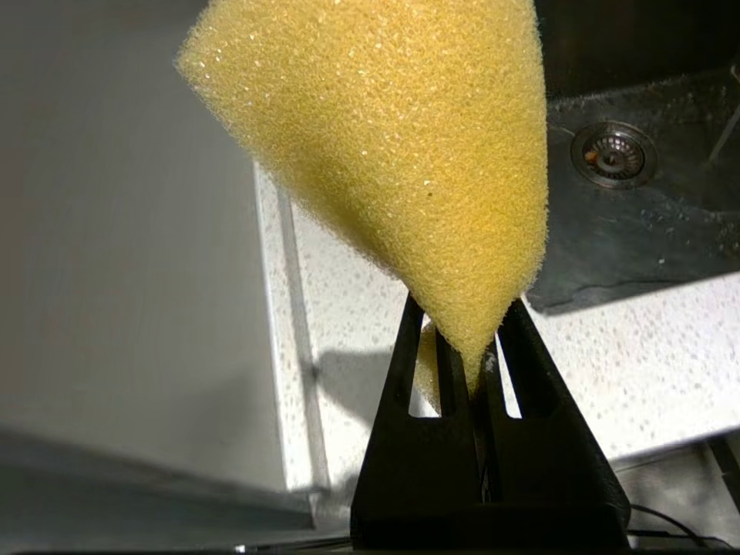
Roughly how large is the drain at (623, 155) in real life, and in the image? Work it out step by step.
Real size ≈ 11.5 cm
Opposite edges: (572, 155), (656, 155)
Size in pixels = 656 - 572 = 84 px
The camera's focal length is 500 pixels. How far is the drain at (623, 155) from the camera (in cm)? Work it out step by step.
Depth = focal length · real size / size in pixels = 500 · 11.5 / 84 = 68.5 cm
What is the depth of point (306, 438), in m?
0.34
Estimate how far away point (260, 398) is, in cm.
35.8
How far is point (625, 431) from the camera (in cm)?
31.2
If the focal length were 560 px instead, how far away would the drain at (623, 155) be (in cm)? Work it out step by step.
Depth = focal length · real size / size in pixels = 560 · 11.5 / 84 = 76.7 cm
